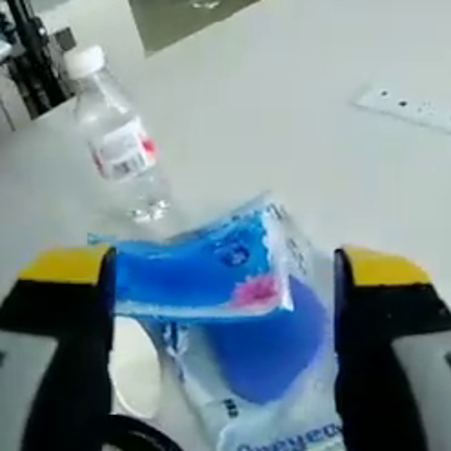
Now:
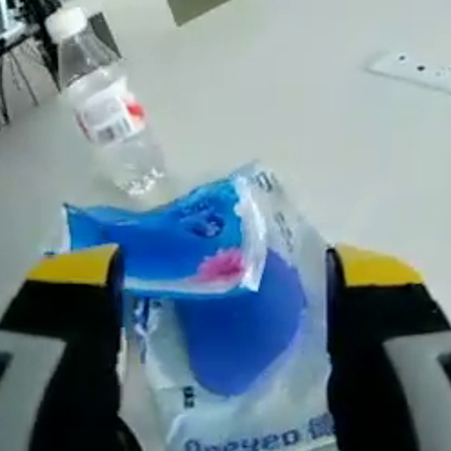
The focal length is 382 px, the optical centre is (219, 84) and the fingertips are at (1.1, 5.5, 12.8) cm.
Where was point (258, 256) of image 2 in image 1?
[288, 280]
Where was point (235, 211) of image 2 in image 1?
[263, 243]
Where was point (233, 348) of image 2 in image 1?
[267, 361]
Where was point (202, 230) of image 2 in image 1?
[230, 259]
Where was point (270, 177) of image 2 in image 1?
[279, 208]
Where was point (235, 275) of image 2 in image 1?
[270, 298]
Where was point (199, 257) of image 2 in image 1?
[230, 284]
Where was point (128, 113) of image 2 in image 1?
[142, 149]
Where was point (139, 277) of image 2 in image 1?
[181, 306]
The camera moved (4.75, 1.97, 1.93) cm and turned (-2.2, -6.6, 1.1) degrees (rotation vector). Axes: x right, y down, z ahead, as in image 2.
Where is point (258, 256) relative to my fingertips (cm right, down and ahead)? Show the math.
Same point in image 1: (288, 280)
Lens distortion: large, but it mostly cancels out here
Without the rotation = (288, 280) rotated by (2.2, 6.6, -1.1) degrees = (337, 265)
Disparity in x = 337 − 258 = 79 px
Pixels from centre = 337 − 219 = 118 px
Depth = (focal length × move right − pixels from centre × move ahead) ÷ disparity = (382 × 4.75 − 118 × 1.93) ÷ 79 = (1814.5 − 227.74) ÷ 79 = 1586.76 ÷ 79 = 20.1 cm
Right of the camera ≈ 2.2 cm
Down from the camera ≈ 9.8 cm
From the fingertips = (right, down, depth) − fingertips = (2.2, 9.8, 20.1) − (1.1, 5.5, 12.8) = (1.1, 4.3, 7.3) cm
Between the fingers? no
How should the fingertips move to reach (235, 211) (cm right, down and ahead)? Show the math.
Same point in image 1: (263, 243)
Lens distortion: large, but it mostly cancels out here
Without the rotation = (263, 243) rotated by (2.2, 6.6, -1.1) degrees = (310, 228)
Disparity in x = 310 − 235 = 75 px
Pixels from centre = 310 − 219 = 91 px
Depth = (focal length × move right − pixels from centre × move ahead) ÷ disparity = (382 × 4.75 − 91 × 1.93) ÷ 75 = (1814.5 − 175.63) ÷ 75 = 1638.87 ÷ 75 = 21.9 cm
Right of the camera ≈ 0.9 cm
Down from the camera ≈ 7.6 cm
From the fingertips = (right, down, depth) − fingertips = (0.9, 7.6, 21.9) − (1.1, 5.5, 12.8) = (-0.2, 2.1, 9.1) cm
Between the fingers? no
